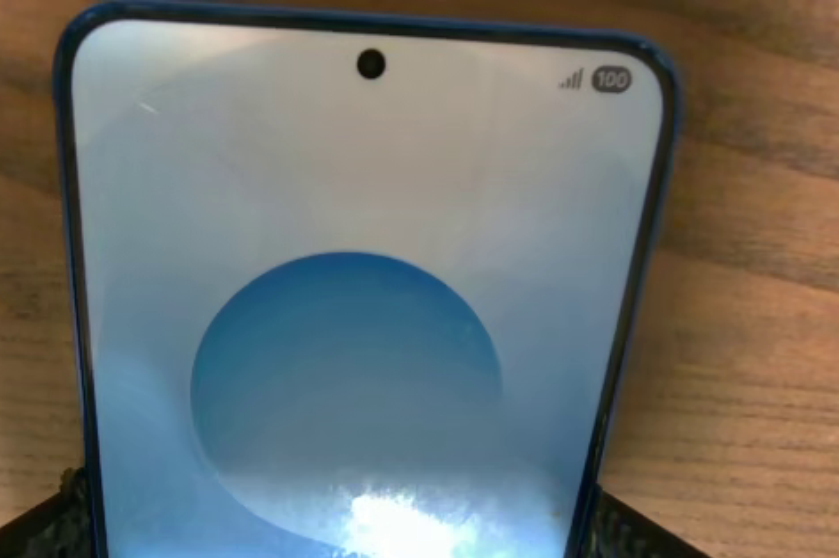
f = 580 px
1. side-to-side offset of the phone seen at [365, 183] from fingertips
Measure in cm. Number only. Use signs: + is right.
0.5
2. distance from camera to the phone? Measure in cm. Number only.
7.4
